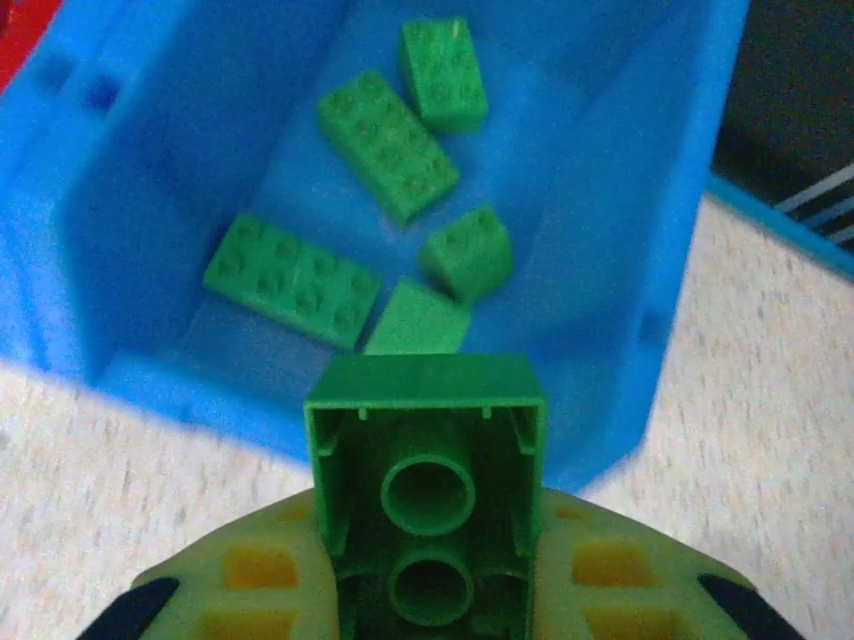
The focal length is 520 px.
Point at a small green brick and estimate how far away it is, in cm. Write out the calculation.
Position in the image: (467, 254)
Edge pixels: (437, 279), (507, 232)
Apparent span = sqrt((507 - 437)^2 + (279 - 232)^2) = 84 px
Physical span: about 3.5 cm
Depth = focal length * physical span / apparent span = 520 * 3.5 / 84 = 21.7 cm
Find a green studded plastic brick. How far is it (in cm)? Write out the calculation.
Position in the image: (262, 267)
Edge pixels: (219, 248), (367, 316)
Apparent span = sqrt((367 - 219)^2 + (316 - 248)^2) = 163 px
Physical span: about 6.2 cm
Depth = focal length * physical span / apparent span = 520 * 6.2 / 163 = 19.8 cm
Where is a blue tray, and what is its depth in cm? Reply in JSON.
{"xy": [182, 127], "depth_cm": 14.5}
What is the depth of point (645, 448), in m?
0.244
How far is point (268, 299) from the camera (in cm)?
20.2
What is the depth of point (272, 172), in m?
0.232
